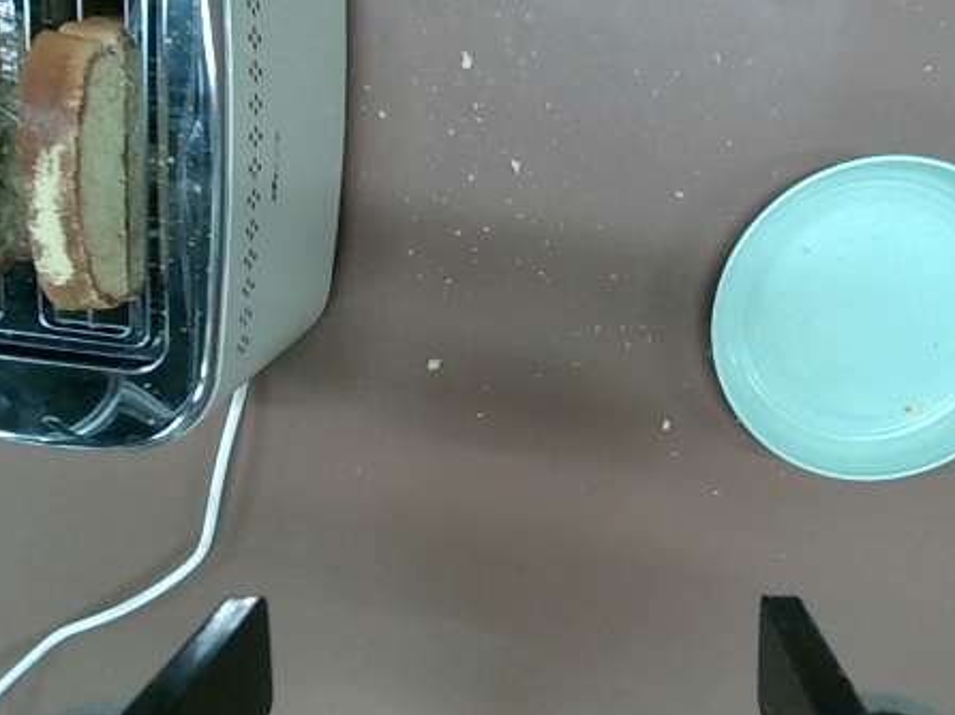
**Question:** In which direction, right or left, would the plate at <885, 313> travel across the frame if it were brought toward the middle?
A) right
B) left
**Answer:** B

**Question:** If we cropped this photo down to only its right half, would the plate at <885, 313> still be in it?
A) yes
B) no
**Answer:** A

